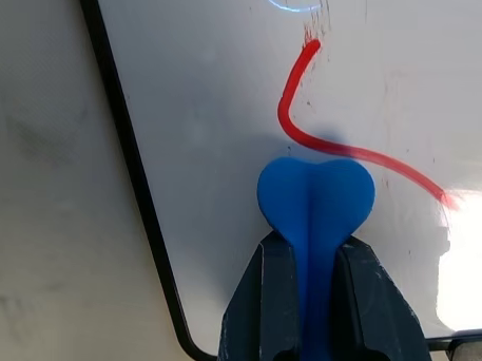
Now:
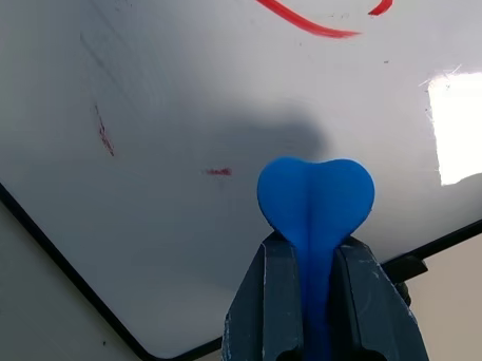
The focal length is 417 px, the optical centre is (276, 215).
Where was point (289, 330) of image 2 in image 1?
on the gripper
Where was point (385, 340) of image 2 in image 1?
on the gripper
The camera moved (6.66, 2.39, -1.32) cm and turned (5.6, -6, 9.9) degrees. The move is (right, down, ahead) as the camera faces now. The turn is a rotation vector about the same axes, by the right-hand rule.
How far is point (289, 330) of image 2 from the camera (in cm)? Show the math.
Match in image 1: it moves with the camera, so can't triangulate
Estimated depth ≈ 7.9 cm
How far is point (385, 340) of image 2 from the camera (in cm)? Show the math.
Match in image 1: it moves with the camera, so can't triangulate
Estimated depth ≈ 7.8 cm
